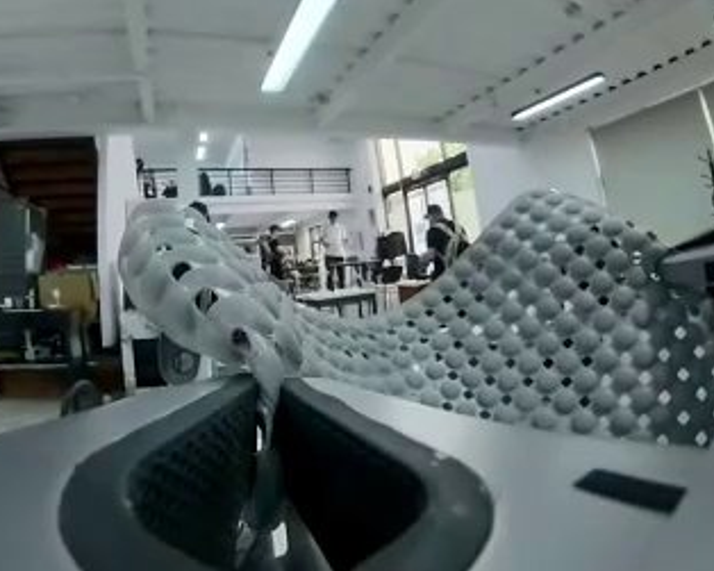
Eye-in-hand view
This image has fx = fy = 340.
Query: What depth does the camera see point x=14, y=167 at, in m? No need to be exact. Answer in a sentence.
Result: In camera coordinates, point x=14, y=167 has a depth of 2.49 m.
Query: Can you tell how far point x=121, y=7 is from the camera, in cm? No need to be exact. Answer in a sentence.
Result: Point x=121, y=7 appears at a camera distance of 136 cm.
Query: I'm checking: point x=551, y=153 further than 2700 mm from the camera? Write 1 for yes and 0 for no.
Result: 1
